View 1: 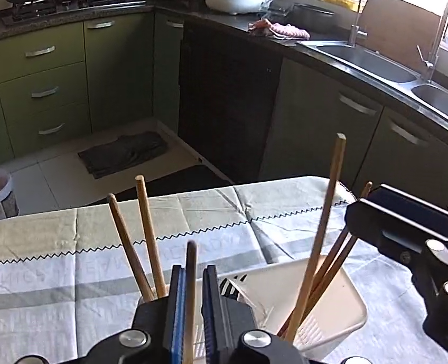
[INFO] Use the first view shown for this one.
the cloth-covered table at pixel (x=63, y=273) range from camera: 0.35 meters
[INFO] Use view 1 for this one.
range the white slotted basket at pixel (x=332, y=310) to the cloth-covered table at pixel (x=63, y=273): 0.31 meters
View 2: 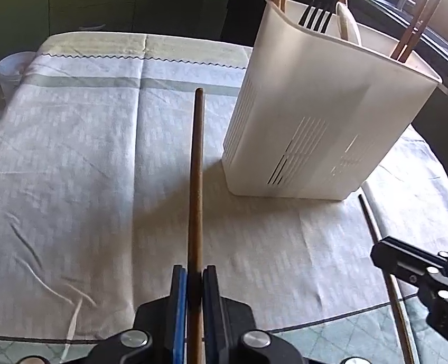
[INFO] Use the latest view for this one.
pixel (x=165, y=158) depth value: 0.29 meters
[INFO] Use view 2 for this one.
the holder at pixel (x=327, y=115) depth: 0.22 meters
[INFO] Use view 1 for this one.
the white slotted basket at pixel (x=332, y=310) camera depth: 0.20 meters
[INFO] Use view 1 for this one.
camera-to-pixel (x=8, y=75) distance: 1.22 meters
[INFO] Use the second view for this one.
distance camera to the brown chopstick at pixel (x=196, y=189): 0.14 meters
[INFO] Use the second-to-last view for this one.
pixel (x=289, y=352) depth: 0.07 meters
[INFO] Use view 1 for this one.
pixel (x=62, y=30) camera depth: 1.29 meters
